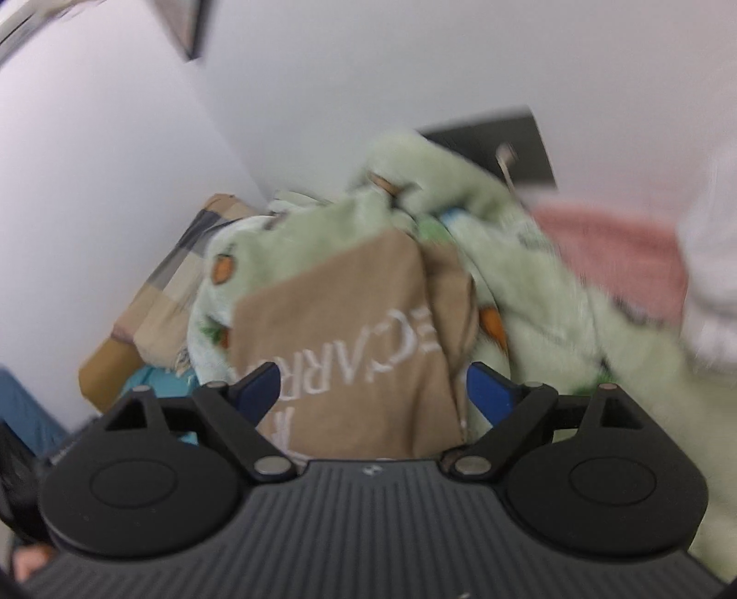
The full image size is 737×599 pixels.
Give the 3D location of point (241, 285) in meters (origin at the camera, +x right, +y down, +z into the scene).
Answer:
(-0.167, -0.002, 0.411)

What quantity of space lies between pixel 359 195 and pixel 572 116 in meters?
0.266

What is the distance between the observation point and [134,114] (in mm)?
978

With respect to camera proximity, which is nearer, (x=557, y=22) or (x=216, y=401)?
(x=216, y=401)

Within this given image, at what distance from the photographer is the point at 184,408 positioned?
8.0 centimetres

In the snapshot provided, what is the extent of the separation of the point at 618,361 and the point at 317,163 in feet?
2.347

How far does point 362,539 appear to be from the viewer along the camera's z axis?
0.129 ft

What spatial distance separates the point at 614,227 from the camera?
26.4 centimetres

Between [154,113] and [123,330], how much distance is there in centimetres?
84.2

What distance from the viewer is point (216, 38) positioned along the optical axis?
0.641 meters

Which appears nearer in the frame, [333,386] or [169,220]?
[333,386]

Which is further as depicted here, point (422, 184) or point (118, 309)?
point (118, 309)

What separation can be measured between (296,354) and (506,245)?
0.659 feet

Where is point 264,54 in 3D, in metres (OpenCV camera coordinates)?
(-0.224, -0.476, 0.559)

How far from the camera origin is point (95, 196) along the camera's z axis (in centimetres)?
97.2

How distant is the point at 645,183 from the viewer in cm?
22.6

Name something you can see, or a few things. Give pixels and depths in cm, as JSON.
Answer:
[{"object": "pink knit", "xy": [607, 249], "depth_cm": 25.9}, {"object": "checked pillow", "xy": [184, 276], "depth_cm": 101.9}, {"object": "fleece", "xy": [529, 294], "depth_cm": 25.2}]

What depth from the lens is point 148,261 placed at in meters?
1.137
